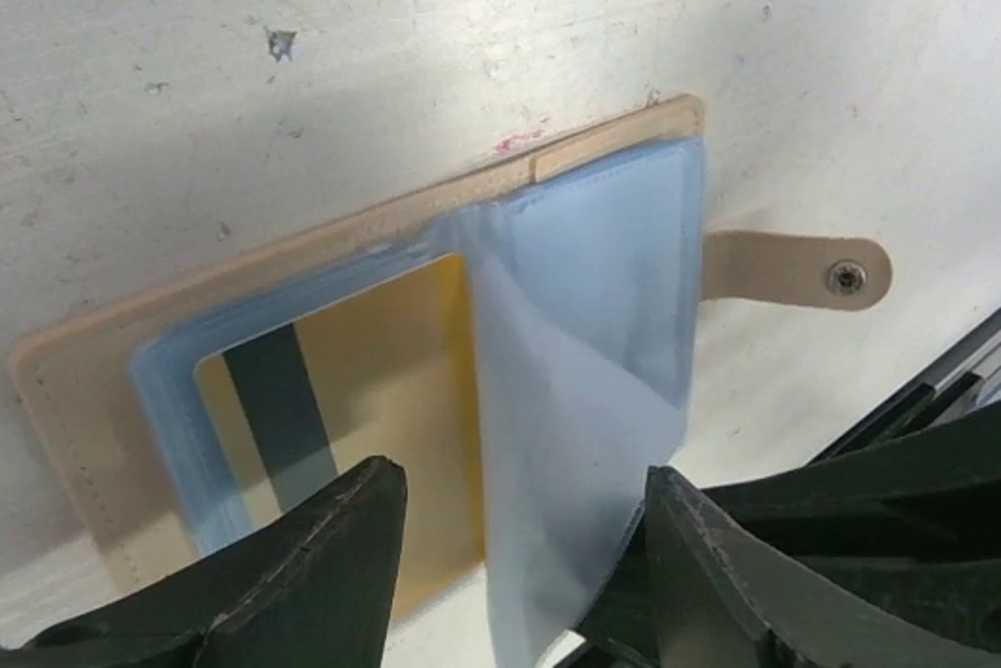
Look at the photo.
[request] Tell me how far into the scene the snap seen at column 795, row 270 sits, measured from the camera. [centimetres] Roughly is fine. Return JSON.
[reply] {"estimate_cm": 23}
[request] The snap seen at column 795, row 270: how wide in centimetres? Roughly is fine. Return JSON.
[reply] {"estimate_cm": 2}
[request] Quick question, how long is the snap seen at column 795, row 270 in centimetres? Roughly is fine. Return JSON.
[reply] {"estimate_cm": 5}
